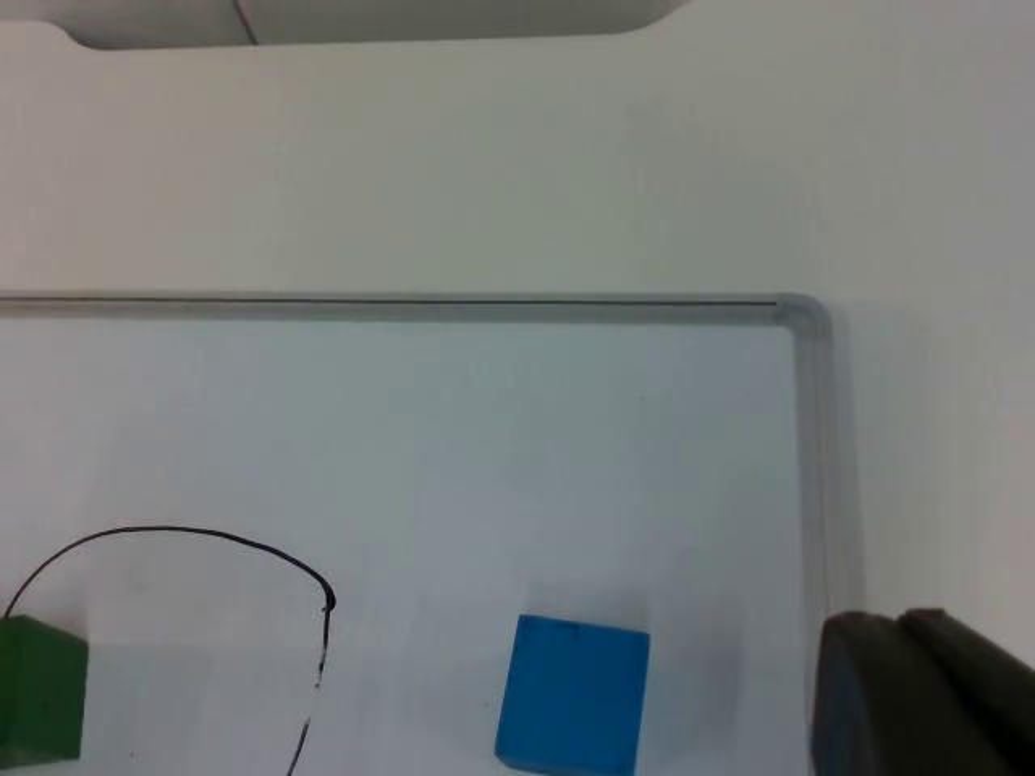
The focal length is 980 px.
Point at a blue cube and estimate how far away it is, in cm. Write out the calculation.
Position in the image: (576, 679)
Endpoints: (507, 690), (641, 710)
Span in the image = √((641 − 507)² + (710 − 690)²) = 135 px
True span ≈ 4.8 cm
Distance = focal length × true span / span in the image = 980 × 4.8 / 135 = 34.8 cm
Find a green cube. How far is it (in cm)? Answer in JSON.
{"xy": [44, 658], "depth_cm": 40.2}
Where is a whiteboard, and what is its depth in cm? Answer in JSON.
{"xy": [476, 472], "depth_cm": 45.3}
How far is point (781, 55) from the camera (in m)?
0.548
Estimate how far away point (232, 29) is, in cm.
64.3
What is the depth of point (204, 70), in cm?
60.7
